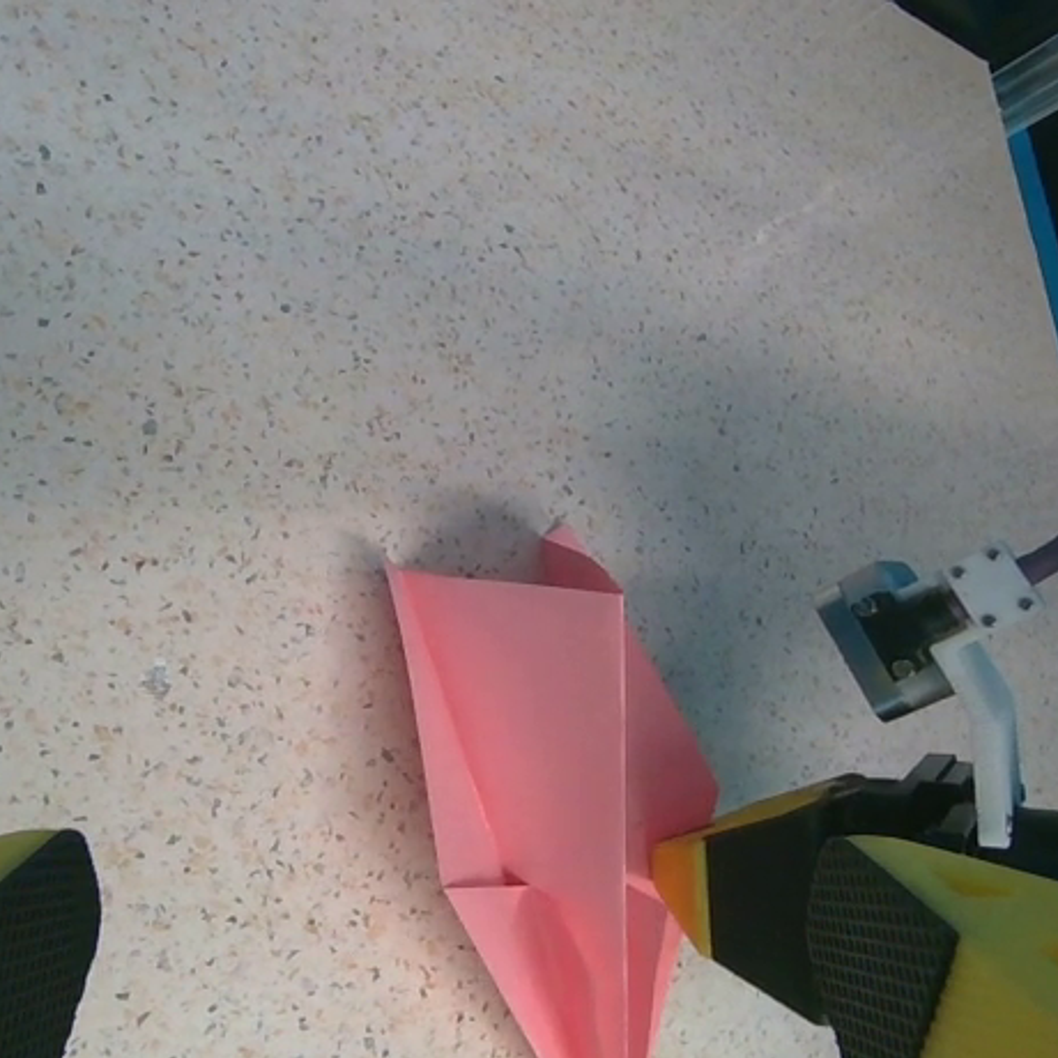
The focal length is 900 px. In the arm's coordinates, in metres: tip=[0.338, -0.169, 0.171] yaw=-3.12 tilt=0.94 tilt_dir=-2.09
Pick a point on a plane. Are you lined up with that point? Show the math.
Plane: pixel (543, 785)
Where the gripper would land if it went straight down: (85, 843)
Gap right in the image ≈ 0.124 m
Gap up in the image ≈ 0.016 m
Image right, in the arm's axes = (cos(yaw), sin(yaw)) = (cos(-3.12), sin(-3.12)) = (-1.000, -0.022)
Image up, in the arm's axes = (-sin(yaw), cos(yaw)) = (0.022, -1.000)
Move = gap right * image right + gap up * image up = 0.124 * (-1.000, -0.022) + 0.016 * (0.022, -1.000) = (-0.124, -0.019) m
New position = tip + move = (0.338, -0.169) + (-0.124, -0.019) = (0.214, -0.188) m
Length of the move = sqrt((-0.124)^2 + (-0.019)^2) = 0.125 m
Lined up (within 0.02 m)? 0.125 >= 0.02, so no
